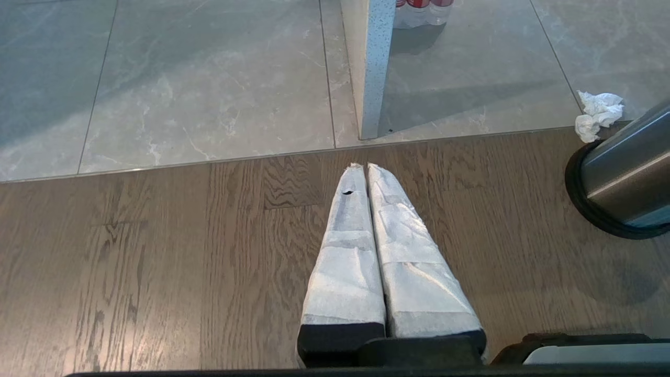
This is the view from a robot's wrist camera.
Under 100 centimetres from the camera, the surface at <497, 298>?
Yes.
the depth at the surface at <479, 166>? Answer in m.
0.783 metres.
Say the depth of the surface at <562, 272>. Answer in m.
0.686 metres.
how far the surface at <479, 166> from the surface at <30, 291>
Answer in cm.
100.3 centimetres.
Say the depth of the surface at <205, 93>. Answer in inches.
35.0 inches.
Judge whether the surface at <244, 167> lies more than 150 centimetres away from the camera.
No.
